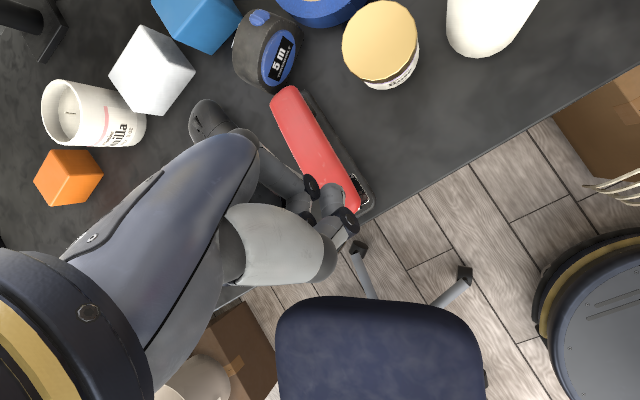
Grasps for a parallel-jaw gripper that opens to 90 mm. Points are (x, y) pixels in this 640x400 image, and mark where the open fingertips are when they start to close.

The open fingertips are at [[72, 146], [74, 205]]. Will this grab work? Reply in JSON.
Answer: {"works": true}

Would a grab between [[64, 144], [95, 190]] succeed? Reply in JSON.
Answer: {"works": true}

